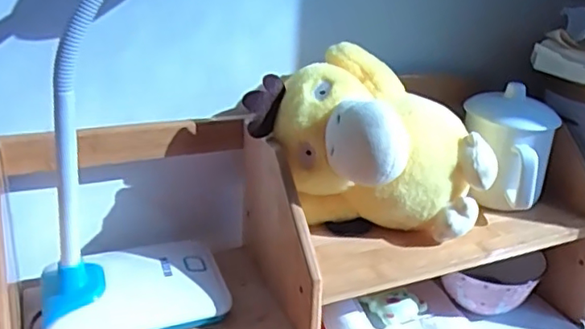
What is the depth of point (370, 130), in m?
0.452
